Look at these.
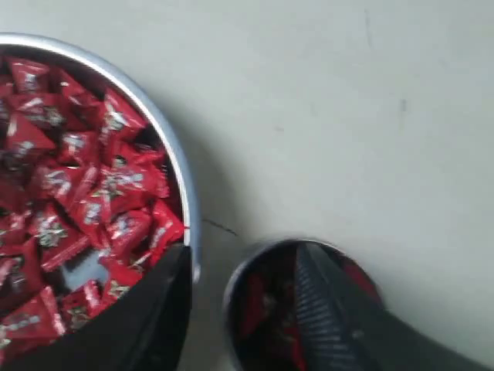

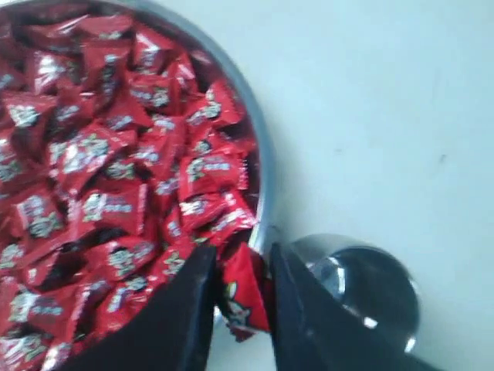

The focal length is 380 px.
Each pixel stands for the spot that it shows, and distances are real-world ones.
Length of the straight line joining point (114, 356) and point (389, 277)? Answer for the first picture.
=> 20.0 cm.
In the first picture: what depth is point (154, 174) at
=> 21.2 cm.
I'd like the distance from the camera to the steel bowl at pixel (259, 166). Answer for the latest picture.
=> 23.1 cm.
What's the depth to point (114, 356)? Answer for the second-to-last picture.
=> 6.2 cm.
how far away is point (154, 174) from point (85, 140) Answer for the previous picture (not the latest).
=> 5.3 cm.
